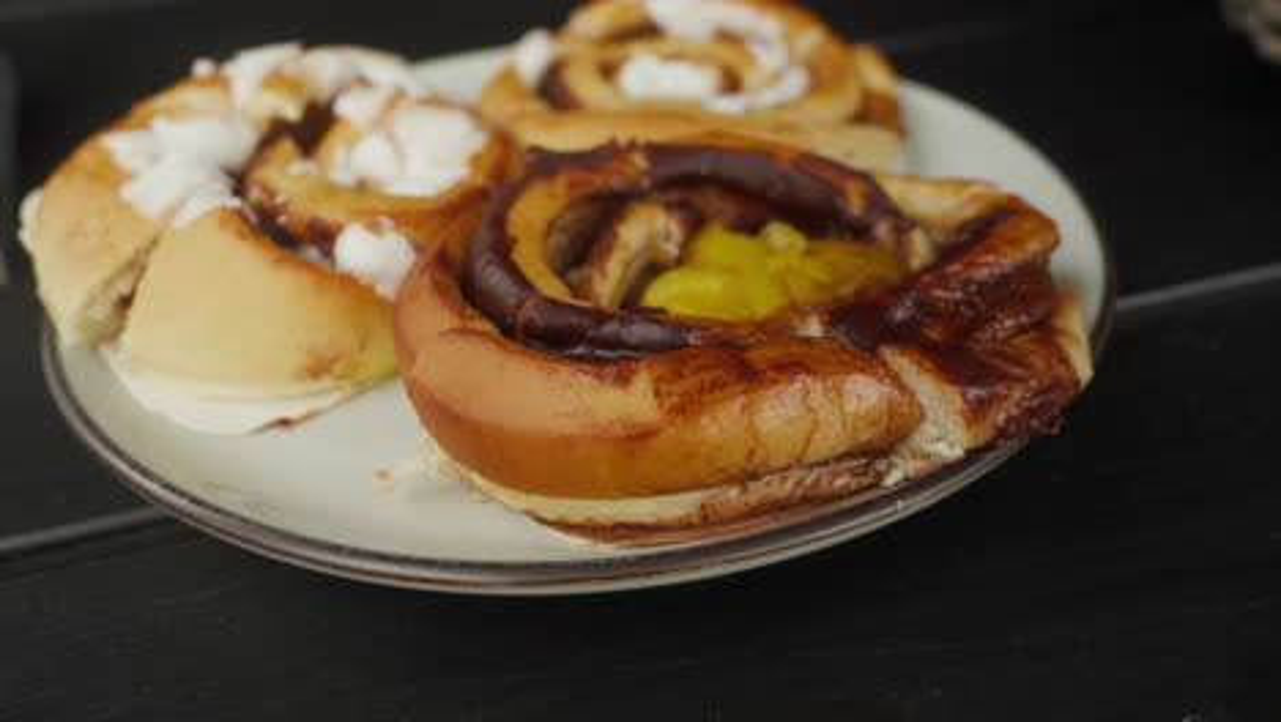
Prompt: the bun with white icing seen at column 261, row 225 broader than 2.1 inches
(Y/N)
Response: Y

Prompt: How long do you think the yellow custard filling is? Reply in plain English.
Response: My estimate is 2.3 inches.

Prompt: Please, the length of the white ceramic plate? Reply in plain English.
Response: I make the white ceramic plate about 8.3 inches.

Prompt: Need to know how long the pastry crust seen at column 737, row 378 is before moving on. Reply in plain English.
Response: It's 5.6 inches long.

